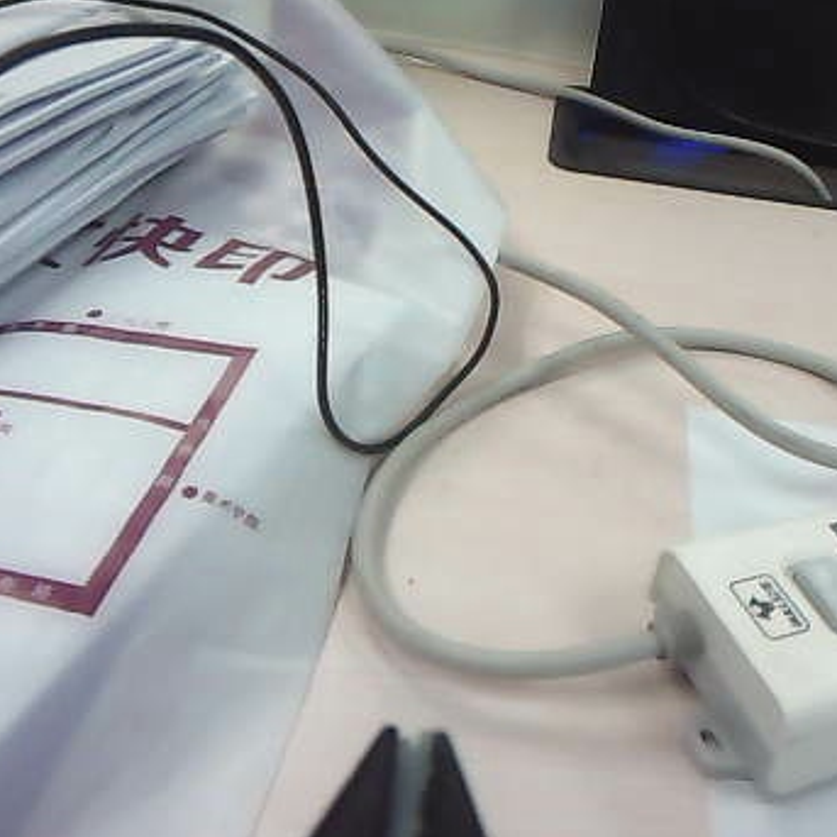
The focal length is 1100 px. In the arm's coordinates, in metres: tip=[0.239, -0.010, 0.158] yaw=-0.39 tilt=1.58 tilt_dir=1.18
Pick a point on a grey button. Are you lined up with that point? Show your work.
Grey button: pixel (828, 584)
Going straight down, the gripper lands: below the image
Offset right in the image ≈ 0.093 m
Offset up in the image ≈ 0.142 m
Image right, in the arm's axes = (cos(yaw), sin(yaw)) = (cos(-0.39), sin(-0.39)) = (0.925, -0.380)
Image up, in the arm's axes = (-sin(yaw), cos(yaw)) = (0.380, 0.925)
Move = offset right × image right + offset up × image up = 0.093 × (0.925, -0.380) + 0.142 × (0.380, 0.925) = (0.140, 0.096) m
Target = tip + move = (0.239, -0.010) + (0.140, 0.096) = (0.379, 0.086) m
Length of the move = √(0.140² + 0.096²) = 0.170 m
Lined up (within 0.02 m)? 0.170 ≥ 0.02, so no
